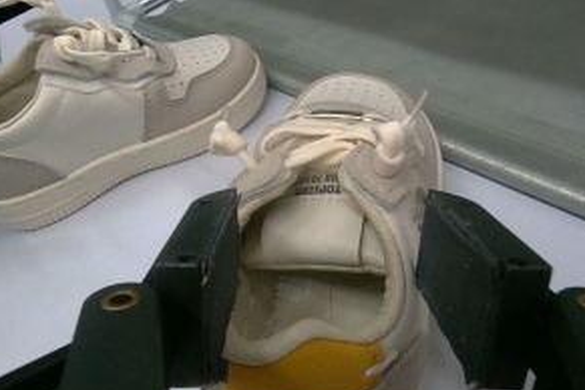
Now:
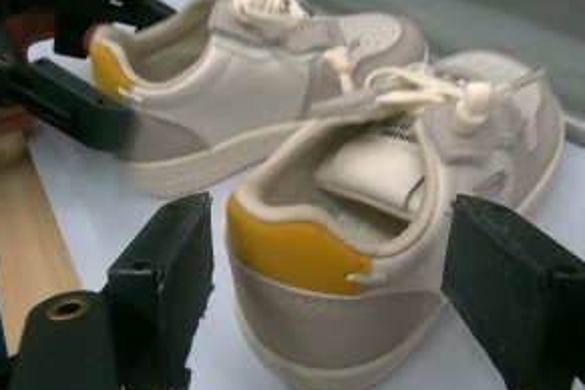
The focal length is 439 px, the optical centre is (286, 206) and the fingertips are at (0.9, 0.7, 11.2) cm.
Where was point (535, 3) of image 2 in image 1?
[407, 23]
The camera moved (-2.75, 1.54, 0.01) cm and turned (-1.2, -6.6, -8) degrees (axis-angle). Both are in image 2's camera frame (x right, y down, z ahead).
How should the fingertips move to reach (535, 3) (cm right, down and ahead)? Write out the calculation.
In image 1: (407, 23)
Lens distortion: small
Without the rotation = (407, 23) rotated by (1.2, 6.6, 8) degrees = (491, 27)
Parallax in x = 491 - 535 = -44 px
Pixels from centre = 491 - 286 = 205 px
Depth = (focal length · move right - pixels from centre · move ahead) / parallax = (439 · (-2.75) - 205 · 0.01) / (-44) = (-1207.25 - 2.05) / (-44) = -1209.3 / (-44) = 27.5 cm
Right of the camera ≈ 15.8 cm
Down from the camera ≈ -12.9 cm
Offset = (right, down, depth) - fingertips = (15.8, -12.9, 27.5) - (0.9, 0.7, 11.2) = (14.9, -13.6, 16.3) cm
Between the fingers? no
